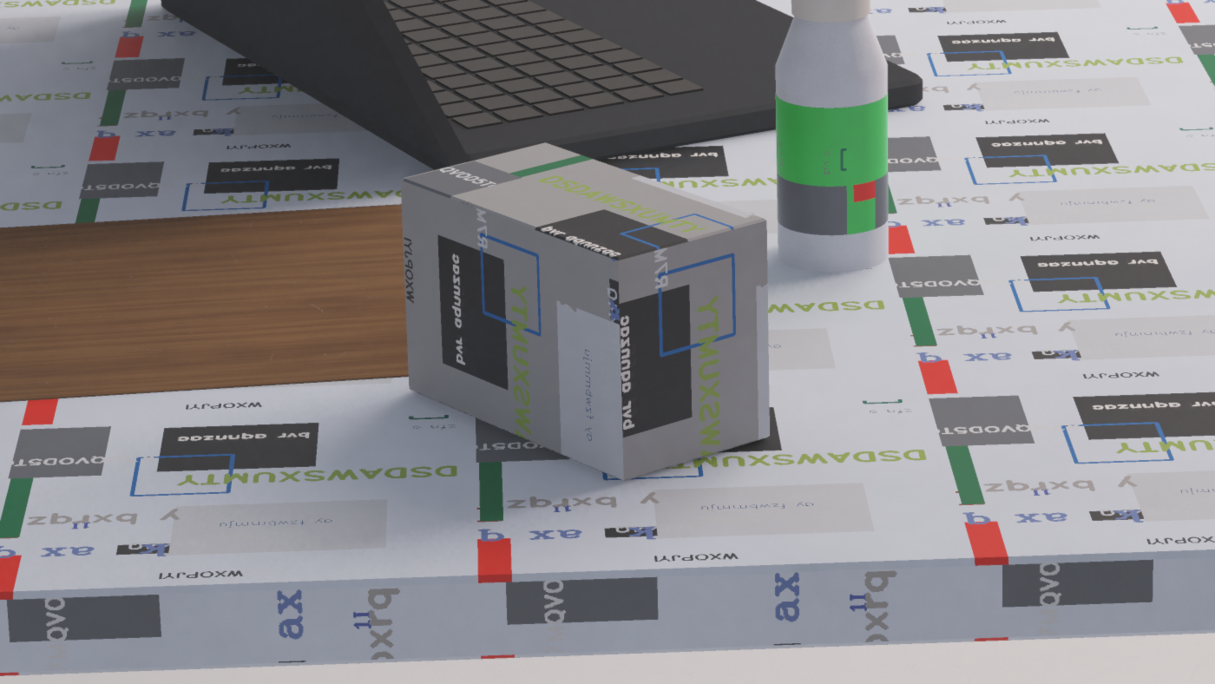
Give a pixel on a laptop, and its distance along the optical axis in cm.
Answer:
(524, 69), 200.5 cm

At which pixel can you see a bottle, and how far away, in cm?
(831, 140), 175.4 cm

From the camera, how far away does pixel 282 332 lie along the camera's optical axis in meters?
1.72

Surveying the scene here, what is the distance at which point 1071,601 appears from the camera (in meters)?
1.50

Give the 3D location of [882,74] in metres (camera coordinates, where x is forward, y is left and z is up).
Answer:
(1.758, -0.104, 0.102)

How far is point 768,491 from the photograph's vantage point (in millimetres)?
1554

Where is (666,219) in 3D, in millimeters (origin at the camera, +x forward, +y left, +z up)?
(1576, -20, 42)

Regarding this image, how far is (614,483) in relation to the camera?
61.58 inches

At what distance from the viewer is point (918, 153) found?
6.290ft

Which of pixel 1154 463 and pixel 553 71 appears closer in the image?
pixel 1154 463

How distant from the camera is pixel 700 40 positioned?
2046 millimetres

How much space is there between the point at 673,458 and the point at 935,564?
0.12 metres

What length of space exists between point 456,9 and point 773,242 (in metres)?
0.34

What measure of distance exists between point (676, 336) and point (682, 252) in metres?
0.03

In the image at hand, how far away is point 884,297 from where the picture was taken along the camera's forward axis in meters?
1.74

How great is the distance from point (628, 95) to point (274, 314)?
0.28 metres

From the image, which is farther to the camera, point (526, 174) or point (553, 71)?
point (553, 71)

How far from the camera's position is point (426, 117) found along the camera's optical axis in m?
1.87

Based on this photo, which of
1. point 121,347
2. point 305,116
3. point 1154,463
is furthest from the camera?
point 305,116
